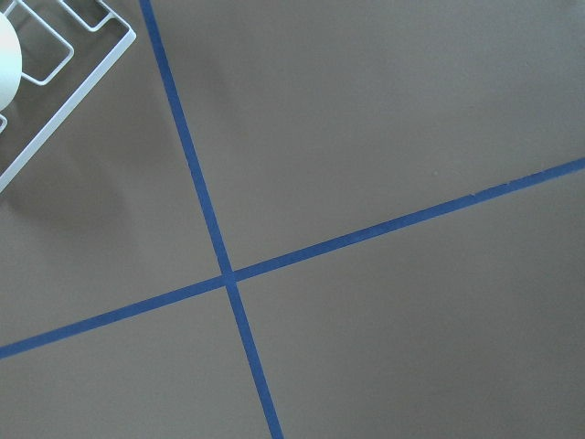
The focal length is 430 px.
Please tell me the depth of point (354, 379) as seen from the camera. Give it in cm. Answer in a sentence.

Point (354, 379) sits 37.6 centimetres from the camera.

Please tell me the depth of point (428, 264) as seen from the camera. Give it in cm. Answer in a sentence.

Point (428, 264) sits 38.2 centimetres from the camera.

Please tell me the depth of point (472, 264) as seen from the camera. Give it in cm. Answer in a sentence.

Point (472, 264) sits 38.2 centimetres from the camera.

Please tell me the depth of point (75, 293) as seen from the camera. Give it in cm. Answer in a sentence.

Point (75, 293) sits 37.9 centimetres from the camera.

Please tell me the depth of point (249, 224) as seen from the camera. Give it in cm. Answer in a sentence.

Point (249, 224) sits 38.3 centimetres from the camera.

